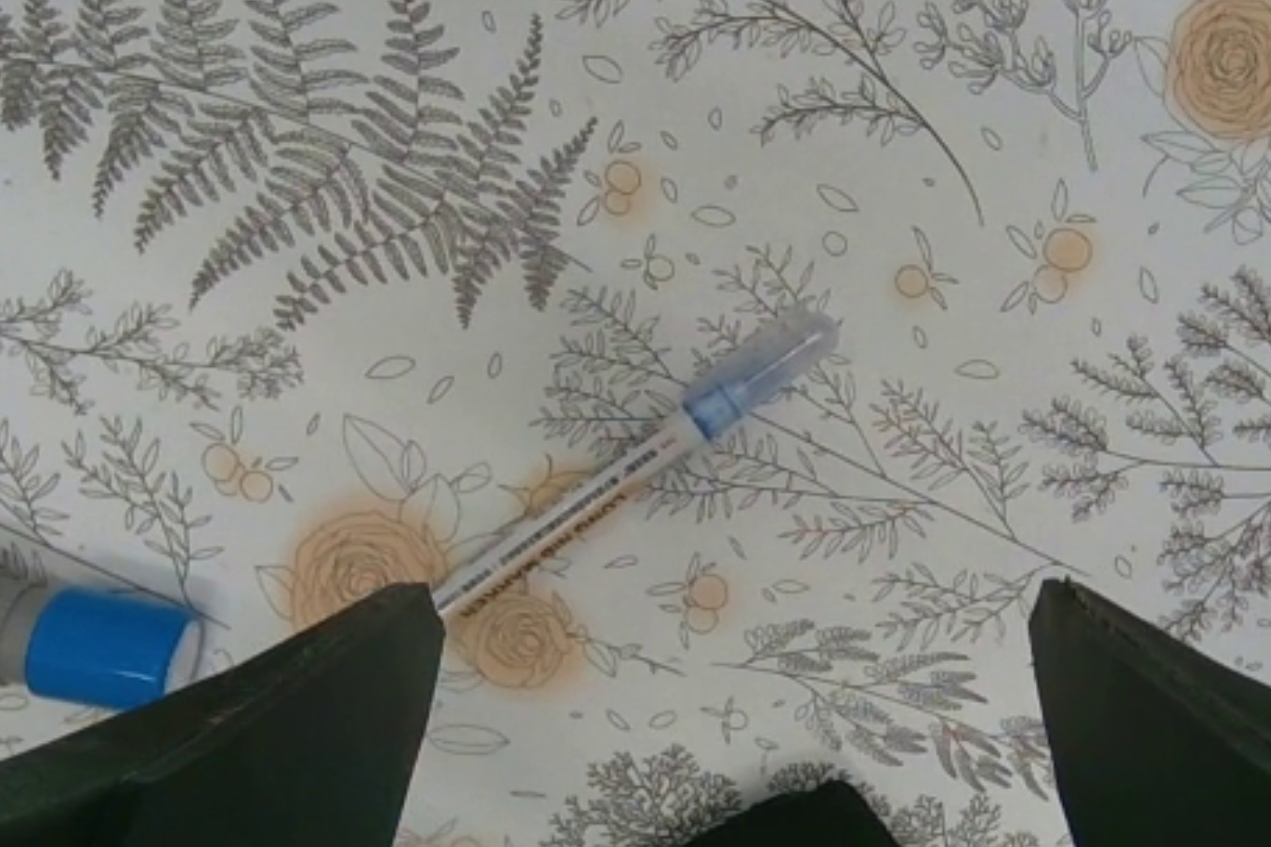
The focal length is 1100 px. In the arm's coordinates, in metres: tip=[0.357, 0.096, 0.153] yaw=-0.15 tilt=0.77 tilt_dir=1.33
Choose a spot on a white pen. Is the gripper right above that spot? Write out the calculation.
White pen: pixel (597, 497)
Spot straight below the gripper: (696, 482)
Offset right in the picture ≈ -0.025 m
Offset up in the picture ≈ -0.002 m
Picture right, in the arm's axes = (cos(yaw), sin(yaw)) = (cos(-0.15), sin(-0.15)) = (0.989, -0.149)
Picture up, in the arm's axes = (-sin(yaw), cos(yaw)) = (0.149, 0.989)
Move = offset right · picture right + offset up · picture up = -0.025 · (0.989, -0.149) + (-0.002) · (0.149, 0.989) = (-0.025, 0.002) m
Target = tip + move = (0.357, 0.096) + (-0.025, 0.002) = (0.332, 0.098) m
Length of the move = √((-0.025)² + 0.002²) = 0.025 m
Lined up (within 0.02 m)? 0.025 ≥ 0.02, so no
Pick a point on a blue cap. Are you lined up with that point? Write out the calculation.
Blue cap: pixel (756, 374)
Spot straight below the gripper: (696, 482)
Offset right in the picture ≈ 0.015 m
Offset up in the picture ≈ 0.029 m
Picture right, in the arm's axes = (cos(yaw), sin(yaw)) = (cos(-0.15), sin(-0.15)) = (0.989, -0.149)
Picture up, in the arm's axes = (-sin(yaw), cos(yaw)) = (0.149, 0.989)
Move = offset right · picture right + offset up · picture up = 0.015 · (0.989, -0.149) + 0.029 · (0.149, 0.989) = (0.019, 0.026) m
Target = tip + move = (0.357, 0.096) + (0.019, 0.026) = (0.376, 0.122) m
Length of the move = √(0.019² + 0.026²) = 0.032 m
Lined up (within 0.02 m)? 0.032 ≥ 0.02, so no
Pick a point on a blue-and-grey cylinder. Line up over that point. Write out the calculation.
Blue-and-grey cylinder: pixel (32, 631)
Spot straight below the gripper: (696, 482)
Offset right in the picture ≈ -0.157 m
Offset up in the picture ≈ -0.030 m
Picture right, in the arm's axes = (cos(yaw), sin(yaw)) = (cos(-0.15), sin(-0.15)) = (0.989, -0.149)
Picture up, in the arm's axes = (-sin(yaw), cos(yaw)) = (0.149, 0.989)
Move = offset right · picture right + offset up · picture up = -0.157 · (0.989, -0.149) + (-0.030) · (0.149, 0.989) = (-0.160, -0.006) m
Target = tip + move = (0.357, 0.096) + (-0.160, -0.006) = (0.197, 0.090) m
Length of the move = √((-0.160)² + (-0.006)²) = 0.160 m
Already lined up (within 0.02 m)? 0.160 ≥ 0.02, so no
